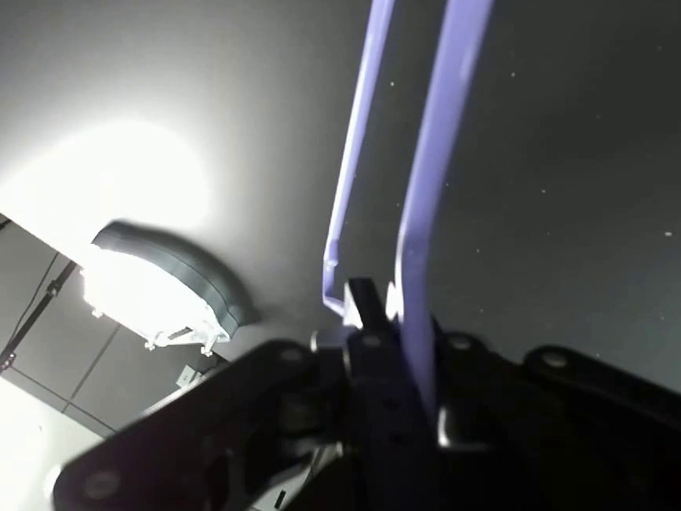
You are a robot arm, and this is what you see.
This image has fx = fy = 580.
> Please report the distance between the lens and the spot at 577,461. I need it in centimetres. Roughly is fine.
Roughly 9 cm.
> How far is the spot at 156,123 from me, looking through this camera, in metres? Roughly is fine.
About 0.39 m from the camera.
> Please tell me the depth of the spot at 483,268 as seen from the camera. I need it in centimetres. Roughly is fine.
Around 38 cm.
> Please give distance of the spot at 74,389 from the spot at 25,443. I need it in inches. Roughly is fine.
49 in
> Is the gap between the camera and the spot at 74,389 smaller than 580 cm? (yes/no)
yes
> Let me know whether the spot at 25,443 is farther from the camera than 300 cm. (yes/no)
no
